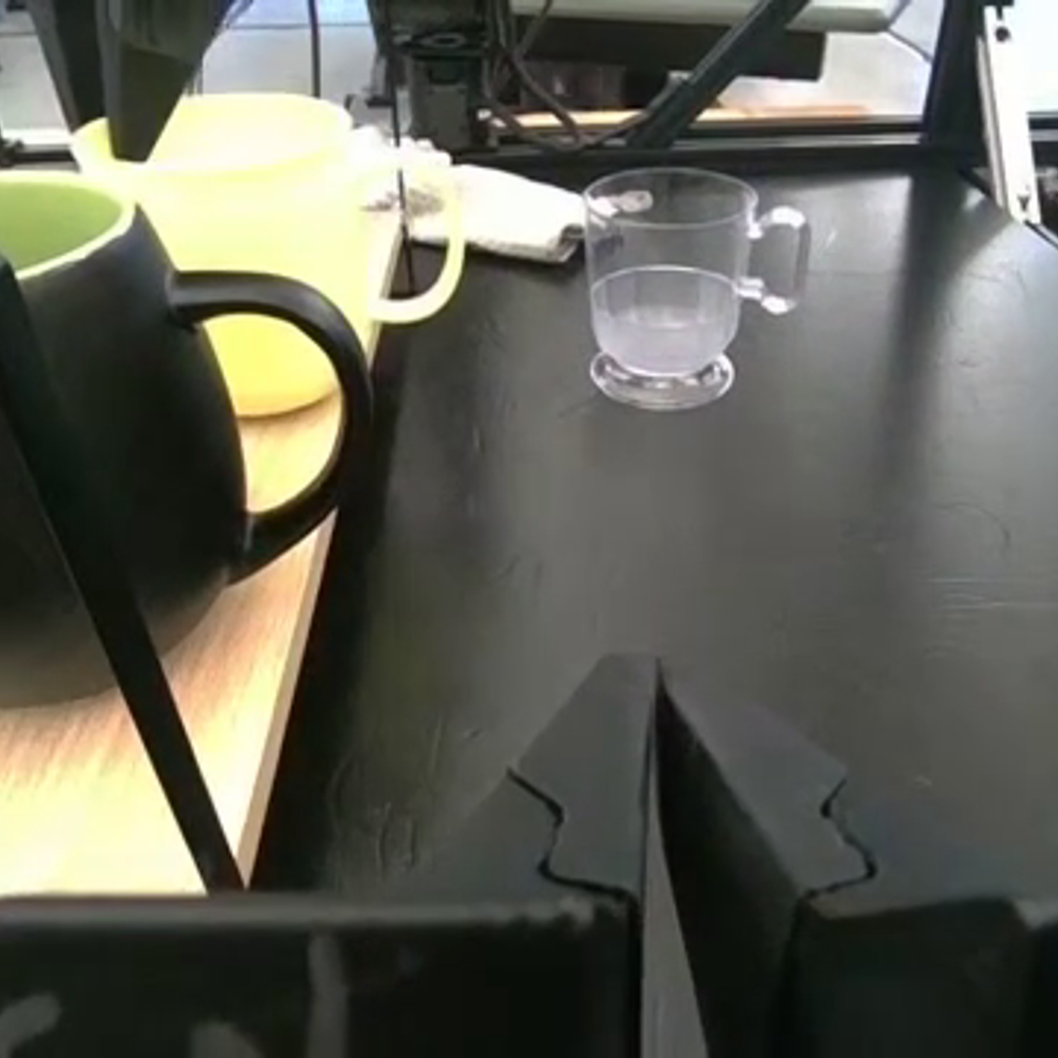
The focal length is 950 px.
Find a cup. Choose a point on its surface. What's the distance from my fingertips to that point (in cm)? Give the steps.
Where the fingertips would meet: pixel (652, 706), depth: about 11.0 cm
Cup: pixel (703, 277), depth: about 41.4 cm
Forward = object depth - fingertip depth = 41.4 - 11.0 = 30.4 cm
Right of the fingertips: about 5.1 cm
Down from the fingertips: about -13.3 cm
Total distance = sqrt(forward^2 + right^2 + down^2) = sqrt(30.4^2 + 5.1^2 + (-13.3)^2) = 33.6 cm
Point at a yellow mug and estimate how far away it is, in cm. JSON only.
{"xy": [251, 186], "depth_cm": 29.7}
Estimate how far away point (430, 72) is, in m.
0.66
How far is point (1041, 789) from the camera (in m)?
0.28
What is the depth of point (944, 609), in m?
0.34
